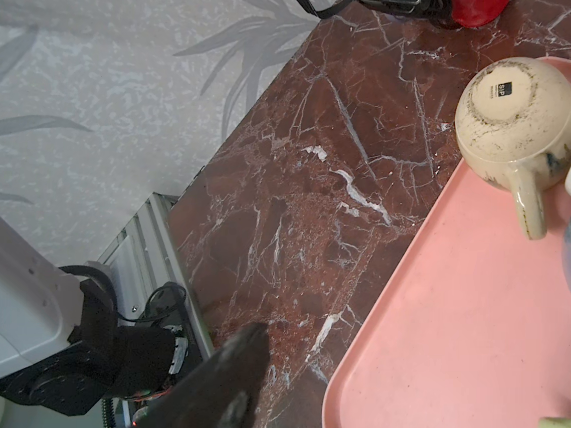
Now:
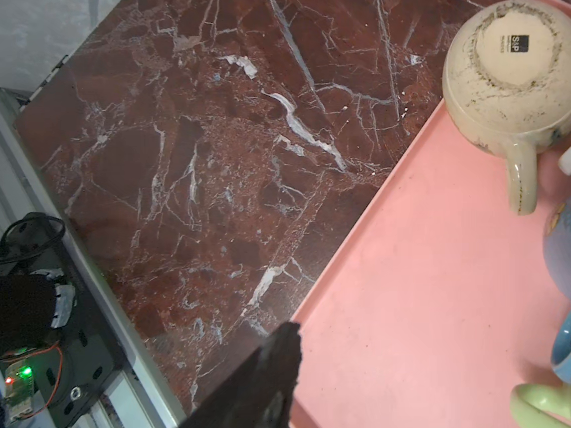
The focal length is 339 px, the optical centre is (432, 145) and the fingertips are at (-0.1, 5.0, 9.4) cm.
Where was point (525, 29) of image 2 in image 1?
[508, 78]
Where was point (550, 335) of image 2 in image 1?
out of view
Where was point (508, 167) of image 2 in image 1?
[512, 193]
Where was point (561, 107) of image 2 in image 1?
[546, 133]
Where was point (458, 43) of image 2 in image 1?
[461, 99]
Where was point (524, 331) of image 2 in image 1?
[557, 364]
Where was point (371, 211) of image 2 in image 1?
[409, 256]
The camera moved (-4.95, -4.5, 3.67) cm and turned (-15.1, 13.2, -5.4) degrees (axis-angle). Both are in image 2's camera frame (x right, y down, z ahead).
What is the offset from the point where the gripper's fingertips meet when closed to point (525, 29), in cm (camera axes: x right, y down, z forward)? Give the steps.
In image 1: (508, 78)
Lens distortion: small
With the camera's turn undone = (508, 78) rotated by (15.1, -13.2, 5.4) degrees = (442, -15)
Parallax in x = 442 − 525 = -83 px
Pixels from centre = 442 − 432 = 10 px
Depth = (focal length × move right − pixels from centre × move ahead) / parallax = (339 × (-4.95) − 10 × 3.67) / (-83) = (-1678.05 − 36.7) / (-83) = -1714.75 / (-83) = 20.7 cm
Right of the camera ≈ 5.6 cm
Down from the camera ≈ -6.6 cm
From the fingertips = (right, down, depth) − fingertips = (5.6, -6.6, 20.7) − (-0.1, 5.0, 9.4) = (5.7, -11.6, 11.3) cm
Would the fingertips close on that exact spot? no
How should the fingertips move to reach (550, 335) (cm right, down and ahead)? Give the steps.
In image 1: out of view, so can't triangulate
Depth ≈ 24.1 cm
Right of the camera ≈ 8.4 cm
Down from the camera ≈ 12.6 cm
From the fingertips = (right, down, depth) − fingertips = (8.4, 12.6, 24.1) − (-0.1, 5.0, 9.4) = (8.5, 7.6, 14.7) cm
Would the fingertips close on that exact spot? no
